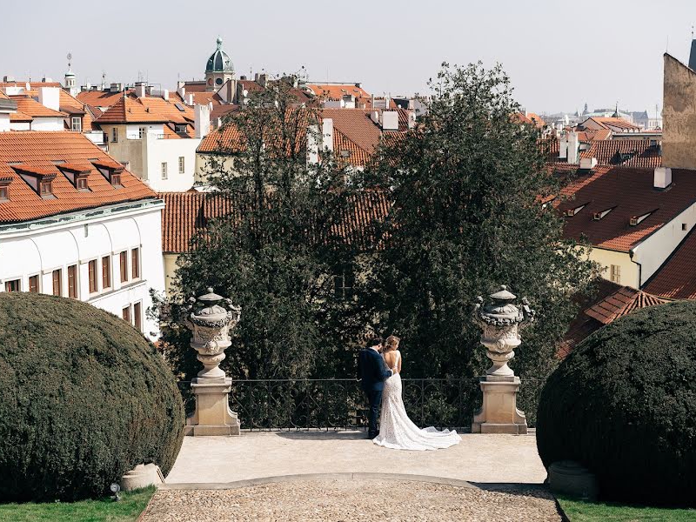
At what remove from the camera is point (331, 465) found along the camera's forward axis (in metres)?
15.3

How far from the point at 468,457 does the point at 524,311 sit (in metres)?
2.97

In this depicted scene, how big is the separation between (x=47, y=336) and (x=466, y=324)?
17.0 m

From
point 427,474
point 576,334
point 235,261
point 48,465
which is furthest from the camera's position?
point 576,334

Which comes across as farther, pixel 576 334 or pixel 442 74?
pixel 576 334

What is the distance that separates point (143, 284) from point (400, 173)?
1585 cm

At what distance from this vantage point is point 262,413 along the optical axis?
968 inches

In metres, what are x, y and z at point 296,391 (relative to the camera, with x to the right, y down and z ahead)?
(-1.15, 2.89, 26.38)

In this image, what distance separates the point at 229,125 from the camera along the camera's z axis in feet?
103

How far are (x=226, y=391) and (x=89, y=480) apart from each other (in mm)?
4437

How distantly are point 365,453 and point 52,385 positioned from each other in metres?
4.94

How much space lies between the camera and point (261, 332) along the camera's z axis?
29298 mm

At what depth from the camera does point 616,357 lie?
42.1 feet

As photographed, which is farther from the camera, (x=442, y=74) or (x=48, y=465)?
(x=442, y=74)

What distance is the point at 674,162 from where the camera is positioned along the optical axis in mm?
56271

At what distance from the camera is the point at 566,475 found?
1279 centimetres

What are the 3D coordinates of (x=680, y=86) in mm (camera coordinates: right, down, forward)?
(15562, -8158, 55584)

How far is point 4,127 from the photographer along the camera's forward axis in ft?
152

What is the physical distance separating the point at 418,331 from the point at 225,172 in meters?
7.00

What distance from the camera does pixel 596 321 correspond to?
3978cm

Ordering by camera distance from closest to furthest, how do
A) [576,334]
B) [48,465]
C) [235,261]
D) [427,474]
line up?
[48,465], [427,474], [235,261], [576,334]

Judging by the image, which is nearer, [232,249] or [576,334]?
[232,249]

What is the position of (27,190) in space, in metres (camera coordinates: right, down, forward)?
(-9.93, -2.20, 36.68)
